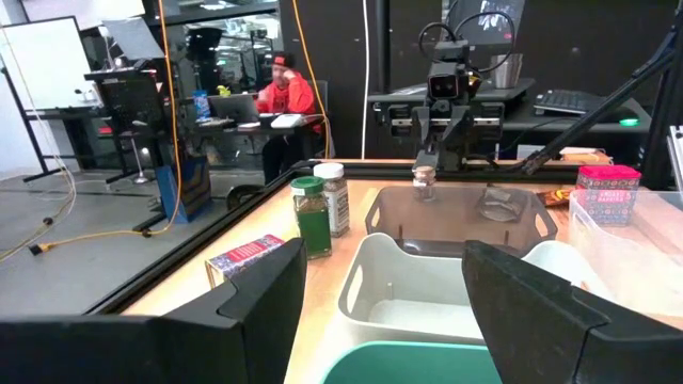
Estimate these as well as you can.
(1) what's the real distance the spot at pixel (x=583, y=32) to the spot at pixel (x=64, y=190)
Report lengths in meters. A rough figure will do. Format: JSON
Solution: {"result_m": 4.9}
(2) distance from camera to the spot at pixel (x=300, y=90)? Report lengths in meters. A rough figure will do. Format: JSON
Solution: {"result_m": 2.5}
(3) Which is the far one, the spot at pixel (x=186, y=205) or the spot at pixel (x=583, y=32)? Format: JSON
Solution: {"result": "spot at pixel (x=186, y=205)"}
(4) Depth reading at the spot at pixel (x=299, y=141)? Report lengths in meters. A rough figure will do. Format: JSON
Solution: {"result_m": 2.6}
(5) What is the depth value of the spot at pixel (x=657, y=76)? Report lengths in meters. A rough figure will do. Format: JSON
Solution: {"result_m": 0.6}
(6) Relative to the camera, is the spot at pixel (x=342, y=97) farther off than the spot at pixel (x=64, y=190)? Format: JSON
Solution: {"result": false}
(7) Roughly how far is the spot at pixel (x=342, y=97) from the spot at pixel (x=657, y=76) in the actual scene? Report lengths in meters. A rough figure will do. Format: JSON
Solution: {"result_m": 2.1}
